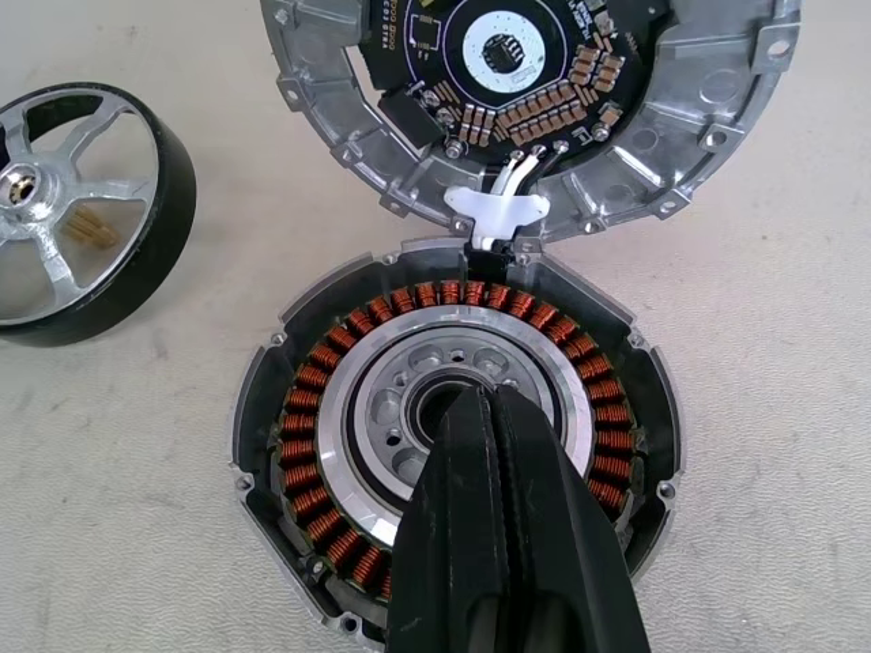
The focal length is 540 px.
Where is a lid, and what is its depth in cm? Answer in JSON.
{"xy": [630, 95], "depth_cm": 10.0}
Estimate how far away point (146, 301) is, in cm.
15.6
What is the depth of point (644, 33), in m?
0.09
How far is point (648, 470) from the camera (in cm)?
11.3
